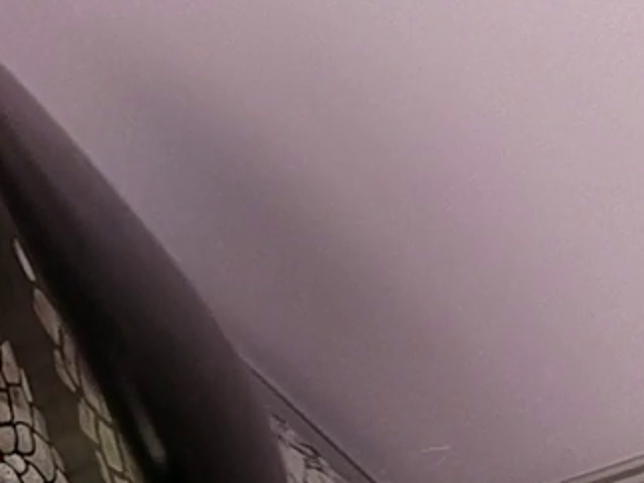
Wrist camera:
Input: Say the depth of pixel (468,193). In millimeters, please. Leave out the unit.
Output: 476
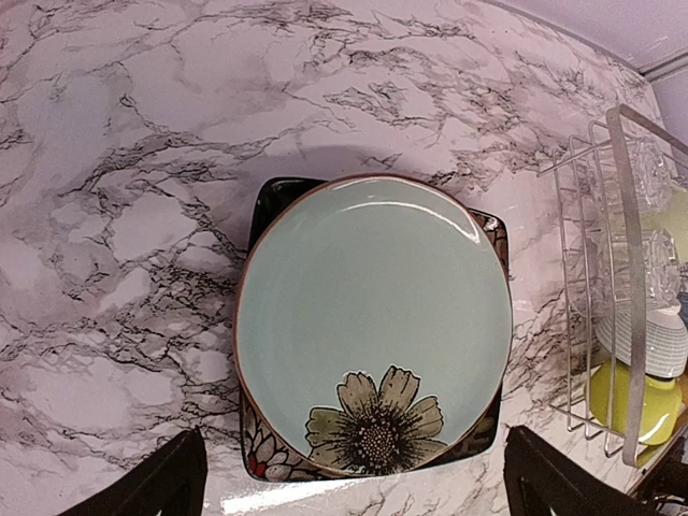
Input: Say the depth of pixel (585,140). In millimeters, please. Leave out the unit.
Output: 369
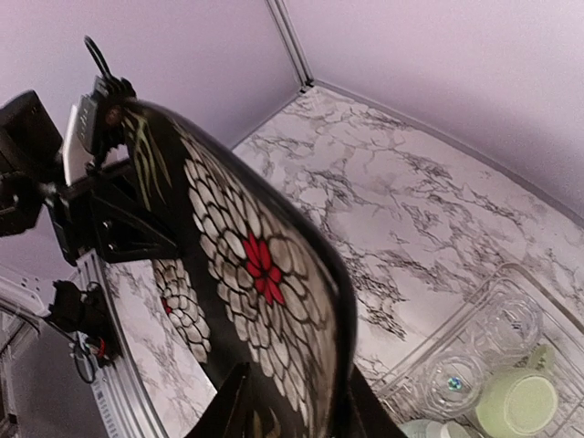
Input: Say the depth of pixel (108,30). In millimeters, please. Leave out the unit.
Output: 475
